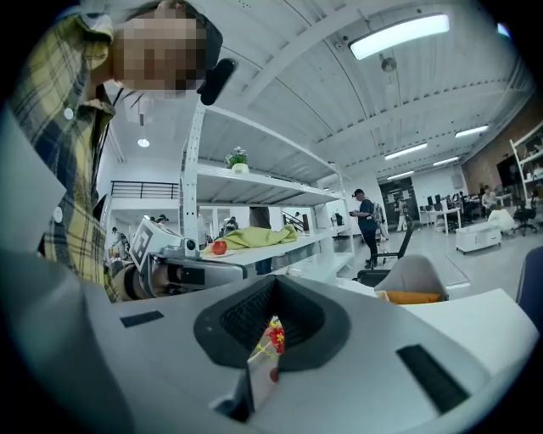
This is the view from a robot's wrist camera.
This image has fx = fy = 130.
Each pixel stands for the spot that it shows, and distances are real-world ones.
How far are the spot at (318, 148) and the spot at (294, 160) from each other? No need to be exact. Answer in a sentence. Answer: The direct distance between the spot at (318, 148) and the spot at (294, 160) works out to 1.8 m.
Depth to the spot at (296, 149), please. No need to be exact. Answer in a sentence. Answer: Measured from the camera, the spot at (296, 149) is 1.2 m away.
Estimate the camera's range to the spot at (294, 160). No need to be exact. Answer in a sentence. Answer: Looking through the camera, the spot at (294, 160) is about 1.4 m away.
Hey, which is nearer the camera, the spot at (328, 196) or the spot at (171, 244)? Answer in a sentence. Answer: Of the spot at (328, 196) and the spot at (171, 244), the lower depth value goes to the spot at (171, 244).
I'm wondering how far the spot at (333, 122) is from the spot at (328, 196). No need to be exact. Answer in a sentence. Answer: The distance from the spot at (328, 196) to the spot at (333, 122) is 1.7 m.
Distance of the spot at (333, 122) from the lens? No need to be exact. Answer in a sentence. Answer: The distance between the camera and the spot at (333, 122) comes out to 2.0 m.
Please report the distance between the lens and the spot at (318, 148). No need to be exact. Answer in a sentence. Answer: The picture puts the spot at (318, 148) at a depth of 2.7 m.
